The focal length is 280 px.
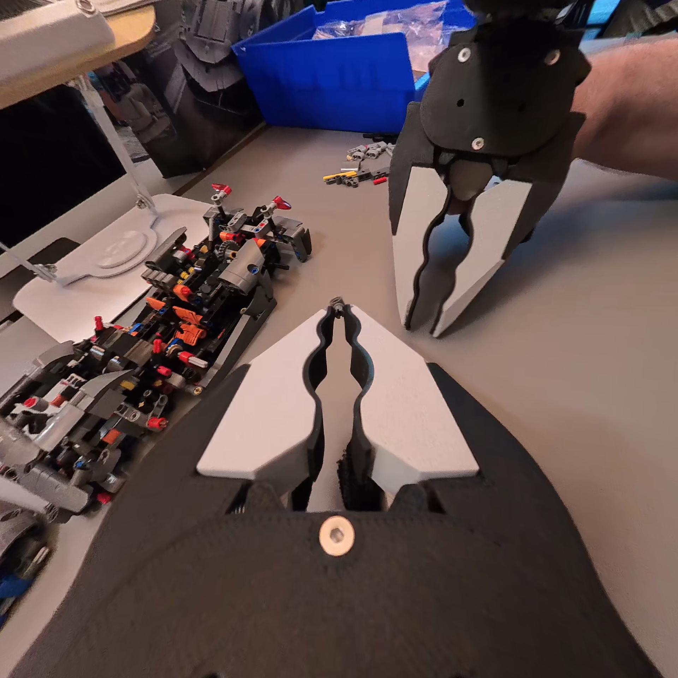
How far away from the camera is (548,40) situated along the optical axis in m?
0.134

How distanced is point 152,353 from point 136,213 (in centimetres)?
30.8

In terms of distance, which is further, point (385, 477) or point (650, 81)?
point (650, 81)

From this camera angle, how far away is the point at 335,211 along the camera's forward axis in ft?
1.053

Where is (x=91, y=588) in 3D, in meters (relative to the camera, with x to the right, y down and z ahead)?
(-0.040, 0.041, 0.046)

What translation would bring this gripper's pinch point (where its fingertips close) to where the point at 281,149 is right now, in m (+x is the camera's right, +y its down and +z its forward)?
(-0.087, -0.275, 0.283)

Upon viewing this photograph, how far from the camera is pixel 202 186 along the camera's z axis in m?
0.413

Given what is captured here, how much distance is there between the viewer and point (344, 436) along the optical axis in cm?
18.2

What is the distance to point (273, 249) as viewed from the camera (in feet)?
0.886

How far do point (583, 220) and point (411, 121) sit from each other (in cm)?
19.3

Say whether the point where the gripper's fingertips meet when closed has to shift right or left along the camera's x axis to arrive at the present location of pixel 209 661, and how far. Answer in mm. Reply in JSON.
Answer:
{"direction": "left", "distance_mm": 17}

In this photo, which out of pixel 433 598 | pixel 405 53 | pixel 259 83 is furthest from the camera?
pixel 259 83

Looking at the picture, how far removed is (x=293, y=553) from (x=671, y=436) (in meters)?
0.214

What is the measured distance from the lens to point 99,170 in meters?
0.784

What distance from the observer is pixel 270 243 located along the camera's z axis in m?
0.265

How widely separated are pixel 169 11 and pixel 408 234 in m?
0.441

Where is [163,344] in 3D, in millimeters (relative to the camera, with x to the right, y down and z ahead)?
(-133, 4, 216)

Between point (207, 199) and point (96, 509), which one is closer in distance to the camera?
point (96, 509)

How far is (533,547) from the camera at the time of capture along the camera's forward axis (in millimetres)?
51

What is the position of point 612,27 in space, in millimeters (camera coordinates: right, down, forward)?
(1195, -1362, 1244)

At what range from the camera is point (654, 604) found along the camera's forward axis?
121 mm

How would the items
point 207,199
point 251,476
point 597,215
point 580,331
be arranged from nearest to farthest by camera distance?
point 251,476 < point 580,331 < point 597,215 < point 207,199

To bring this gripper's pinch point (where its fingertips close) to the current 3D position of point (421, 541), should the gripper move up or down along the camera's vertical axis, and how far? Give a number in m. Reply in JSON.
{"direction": "down", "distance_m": 0.050}

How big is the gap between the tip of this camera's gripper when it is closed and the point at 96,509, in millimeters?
202

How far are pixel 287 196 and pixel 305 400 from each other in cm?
34.2

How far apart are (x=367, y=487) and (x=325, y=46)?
0.479 m

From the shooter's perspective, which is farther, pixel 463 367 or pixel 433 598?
pixel 463 367
